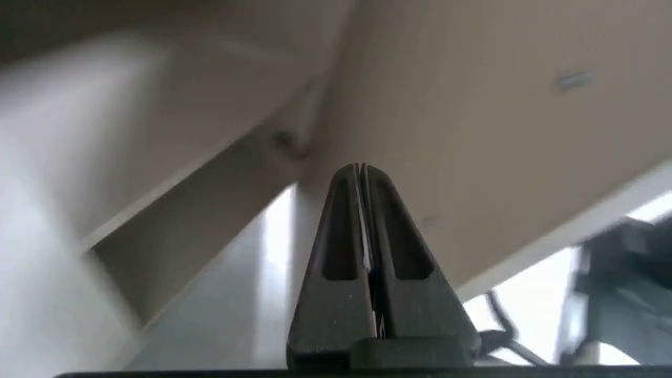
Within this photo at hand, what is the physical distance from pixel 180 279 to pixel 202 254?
53mm

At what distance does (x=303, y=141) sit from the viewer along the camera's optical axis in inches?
24.68

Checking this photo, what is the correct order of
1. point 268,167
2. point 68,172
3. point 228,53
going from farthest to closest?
point 268,167 → point 228,53 → point 68,172

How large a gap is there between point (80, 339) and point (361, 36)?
0.477 m

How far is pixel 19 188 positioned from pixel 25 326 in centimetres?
14.7

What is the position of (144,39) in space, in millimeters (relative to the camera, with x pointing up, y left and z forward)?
(191, 235, 421)

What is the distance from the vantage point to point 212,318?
0.671 m

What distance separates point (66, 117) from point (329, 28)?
32.1cm

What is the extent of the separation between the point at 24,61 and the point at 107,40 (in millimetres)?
87

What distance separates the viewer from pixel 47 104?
1.041ft

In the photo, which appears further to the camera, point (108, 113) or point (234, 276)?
point (234, 276)

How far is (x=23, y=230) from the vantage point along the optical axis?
0.226 meters

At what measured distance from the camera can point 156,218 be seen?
57.0 cm

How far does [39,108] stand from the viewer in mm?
311

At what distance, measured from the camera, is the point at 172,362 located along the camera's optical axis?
607 millimetres

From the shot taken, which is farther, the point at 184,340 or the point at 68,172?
the point at 184,340

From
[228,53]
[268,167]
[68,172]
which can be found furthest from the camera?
[268,167]

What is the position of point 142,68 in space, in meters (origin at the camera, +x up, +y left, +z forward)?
(0.142, 0.220, 0.389)

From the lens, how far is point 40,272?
26.0 cm

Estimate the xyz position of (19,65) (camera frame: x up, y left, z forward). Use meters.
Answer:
(0.125, 0.309, 0.333)

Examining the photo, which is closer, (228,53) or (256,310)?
(228,53)

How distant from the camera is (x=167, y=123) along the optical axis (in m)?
0.355

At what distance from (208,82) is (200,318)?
46.7 cm
